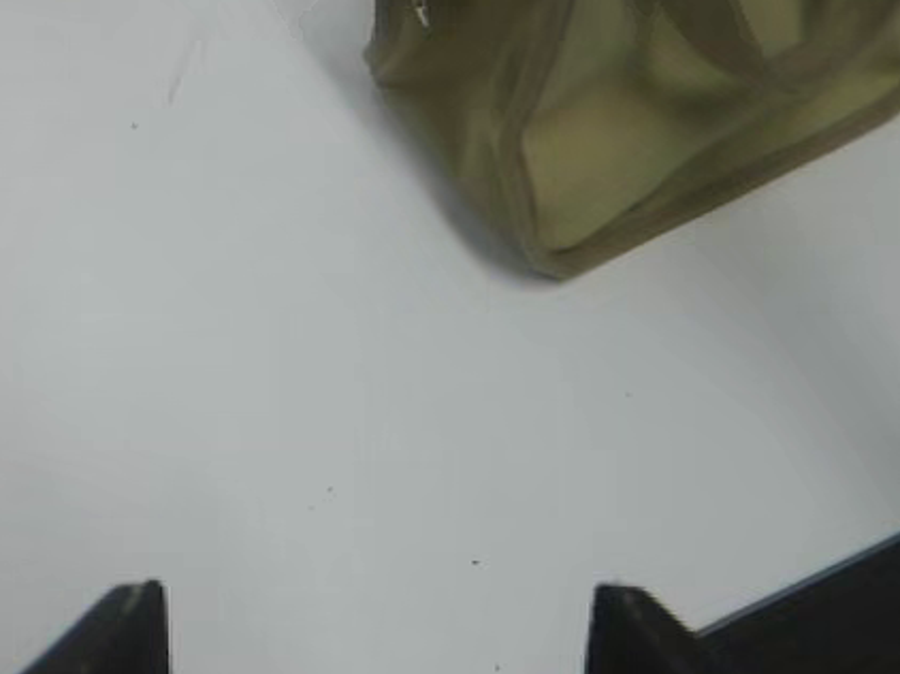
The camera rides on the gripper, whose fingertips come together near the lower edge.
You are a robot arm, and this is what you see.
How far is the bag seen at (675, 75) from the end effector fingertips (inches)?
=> 13.0 inches
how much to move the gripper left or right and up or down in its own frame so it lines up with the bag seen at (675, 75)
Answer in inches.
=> right: 4.5 inches, up: 1.5 inches
